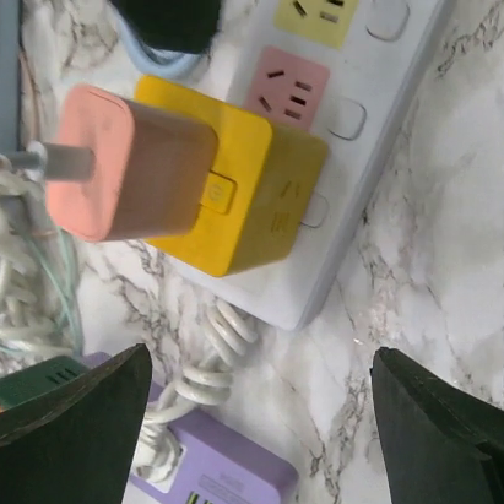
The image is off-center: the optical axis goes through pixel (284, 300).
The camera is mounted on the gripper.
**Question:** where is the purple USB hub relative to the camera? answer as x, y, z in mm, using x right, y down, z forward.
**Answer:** [-28, 104, 266]

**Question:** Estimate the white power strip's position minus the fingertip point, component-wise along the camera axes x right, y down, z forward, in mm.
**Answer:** [45, -115, 50]

